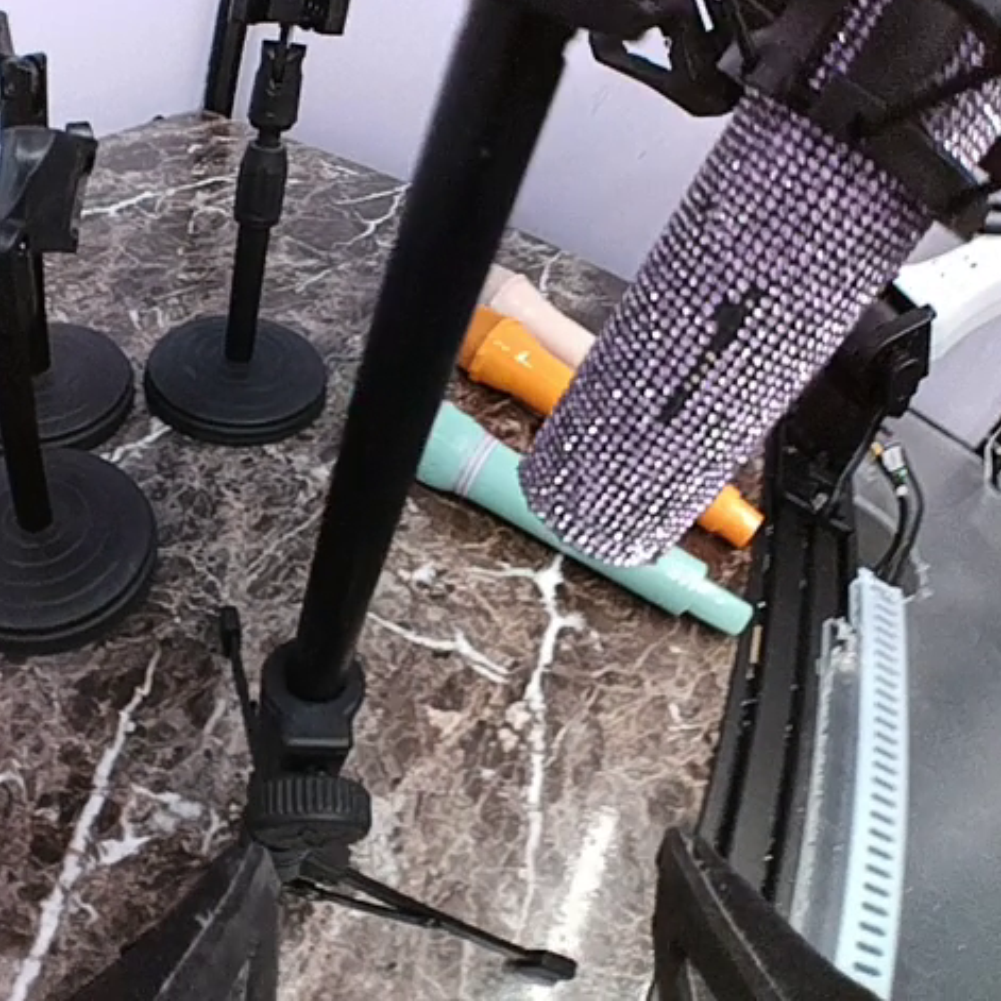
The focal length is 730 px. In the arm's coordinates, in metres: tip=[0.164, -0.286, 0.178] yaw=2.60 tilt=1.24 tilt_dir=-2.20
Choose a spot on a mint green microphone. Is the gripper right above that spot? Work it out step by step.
Mint green microphone: pixel (464, 464)
Spot straight below the gripper: below the image
Gap right in the image ≈ 0.039 m
Gap up in the image ≈ 0.253 m
Image right, in the arm's axes = (cos(yaw), sin(yaw)) = (cos(2.60), sin(2.60)) = (-0.857, 0.516)
Image up, in the arm's axes = (-sin(yaw), cos(yaw)) = (-0.516, -0.857)
Move = gap right * image right + gap up * image up = 0.039 * (-0.857, 0.516) + 0.253 * (-0.516, -0.857) = (-0.164, -0.197) m
Target = tip + move = (0.164, -0.286) + (-0.164, -0.197) = (0.000, -0.483) m
Distance to move = sqrt((-0.164)^2 + (-0.197)^2) = 0.256 m
Lined up (within 0.02 m)? 0.256 >= 0.02, so no
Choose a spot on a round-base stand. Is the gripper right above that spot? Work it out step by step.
Round-base stand: pixel (215, 400)
Spot straight below the gripper: below the image
Gap right in the image ≈ -0.097 m
Gap up in the image ≈ 0.279 m
Image right, in the arm's axes = (cos(yaw), sin(yaw)) = (cos(2.60), sin(2.60)) = (-0.857, 0.516)
Image up, in the arm's axes = (-sin(yaw), cos(yaw)) = (-0.516, -0.857)
Move = gap right * image right + gap up * image up = -0.097 * (-0.857, 0.516) + 0.279 * (-0.516, -0.857) = (-0.061, -0.289) m
Target = tip + move = (0.164, -0.286) + (-0.061, -0.289) = (0.103, -0.575) m
Distance to move = sqrt((-0.061)^2 + (-0.289)^2) = 0.295 m
Lined up (within 0.02 m)? 0.295 >= 0.02, so no
